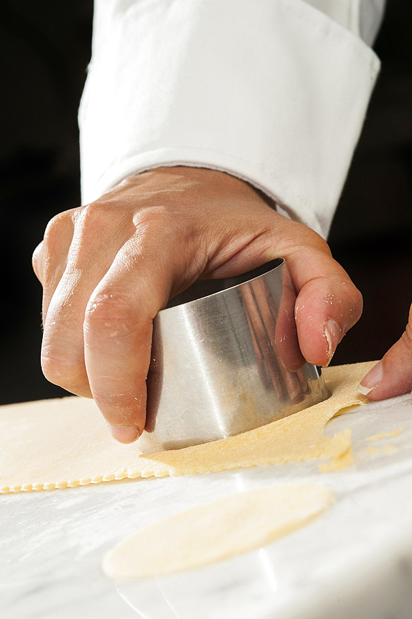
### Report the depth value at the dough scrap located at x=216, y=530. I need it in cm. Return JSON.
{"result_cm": 30.0}

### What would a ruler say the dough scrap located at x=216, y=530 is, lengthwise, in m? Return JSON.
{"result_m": 0.083}

